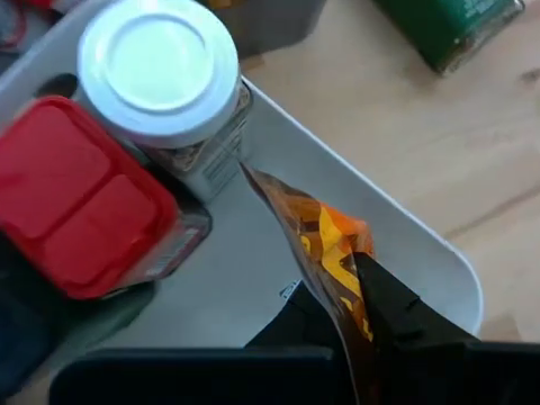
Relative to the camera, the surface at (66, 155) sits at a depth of 13 centimetres.
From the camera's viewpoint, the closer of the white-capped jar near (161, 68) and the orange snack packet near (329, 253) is the orange snack packet.
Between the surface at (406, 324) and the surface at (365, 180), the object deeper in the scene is the surface at (365, 180).
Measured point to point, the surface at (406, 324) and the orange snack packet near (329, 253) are 3 centimetres apart.
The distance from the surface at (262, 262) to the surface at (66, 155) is 11 centimetres.
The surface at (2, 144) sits 13 centimetres from the camera.
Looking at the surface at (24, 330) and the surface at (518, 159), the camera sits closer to the surface at (24, 330).
